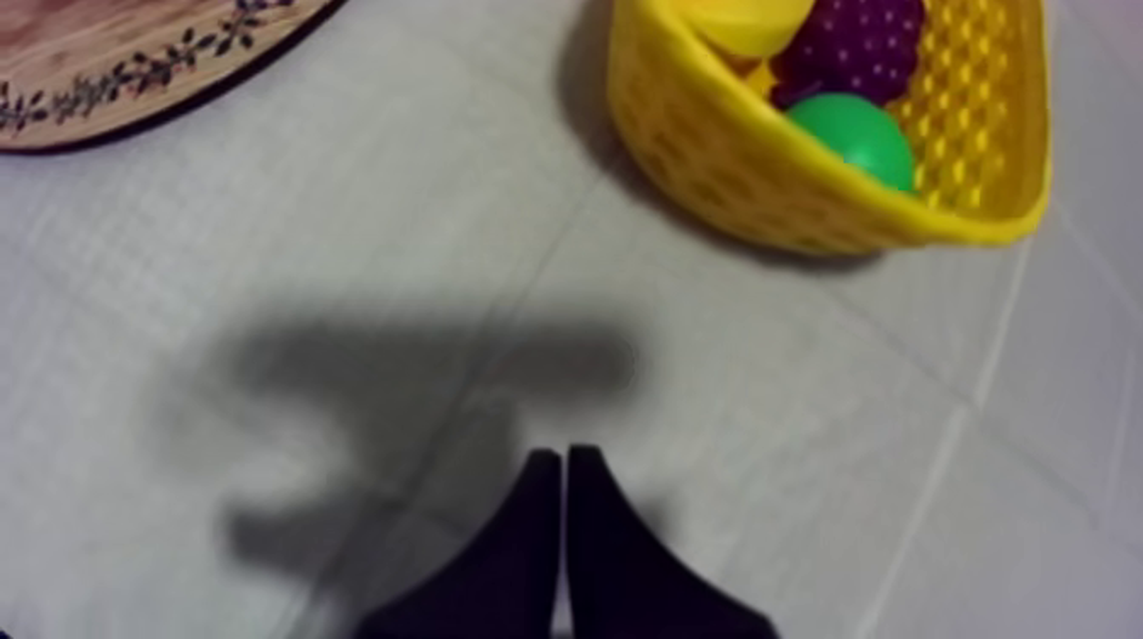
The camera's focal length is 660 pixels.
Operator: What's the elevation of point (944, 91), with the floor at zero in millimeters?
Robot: 43 millimetres
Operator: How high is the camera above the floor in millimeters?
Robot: 241 millimetres
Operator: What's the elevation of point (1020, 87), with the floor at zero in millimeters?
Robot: 84 millimetres
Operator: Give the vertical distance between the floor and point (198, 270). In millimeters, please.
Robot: 0 millimetres
